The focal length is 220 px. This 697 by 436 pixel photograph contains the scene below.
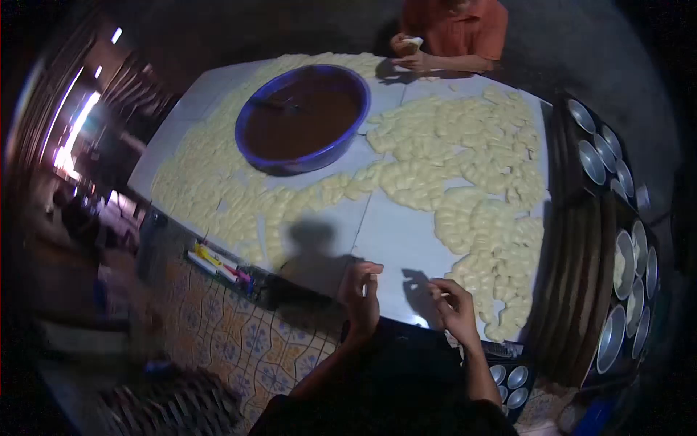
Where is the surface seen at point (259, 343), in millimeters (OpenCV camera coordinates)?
(-649, 900, 1351)

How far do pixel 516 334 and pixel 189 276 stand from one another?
2.231 m

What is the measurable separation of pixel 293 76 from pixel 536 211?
2.963 feet

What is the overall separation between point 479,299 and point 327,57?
110.6 cm

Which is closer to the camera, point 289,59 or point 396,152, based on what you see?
point 396,152

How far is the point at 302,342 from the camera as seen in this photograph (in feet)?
4.388

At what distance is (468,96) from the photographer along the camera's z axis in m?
0.655

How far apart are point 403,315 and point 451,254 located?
0.196 m

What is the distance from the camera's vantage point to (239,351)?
132.6 cm

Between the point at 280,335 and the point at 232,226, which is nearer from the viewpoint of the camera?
the point at 232,226

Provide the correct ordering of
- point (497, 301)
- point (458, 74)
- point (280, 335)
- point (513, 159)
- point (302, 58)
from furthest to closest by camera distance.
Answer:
point (280, 335) → point (302, 58) → point (458, 74) → point (513, 159) → point (497, 301)

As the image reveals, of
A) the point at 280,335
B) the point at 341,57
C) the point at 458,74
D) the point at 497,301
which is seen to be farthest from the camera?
the point at 280,335

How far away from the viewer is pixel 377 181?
61.5 cm

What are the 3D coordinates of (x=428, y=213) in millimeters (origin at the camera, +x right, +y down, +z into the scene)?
(211, -17, 566)

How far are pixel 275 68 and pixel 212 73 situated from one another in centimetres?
59.3

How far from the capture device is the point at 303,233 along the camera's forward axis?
0.605 m

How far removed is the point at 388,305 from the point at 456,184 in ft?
1.226

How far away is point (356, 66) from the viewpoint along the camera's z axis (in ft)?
2.566

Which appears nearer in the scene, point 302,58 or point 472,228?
point 472,228

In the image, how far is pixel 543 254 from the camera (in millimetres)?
467

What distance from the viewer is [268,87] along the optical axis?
2.045ft

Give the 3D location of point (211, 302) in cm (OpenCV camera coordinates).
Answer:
(-113.4, 68.6, 149.9)

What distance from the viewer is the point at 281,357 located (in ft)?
4.250
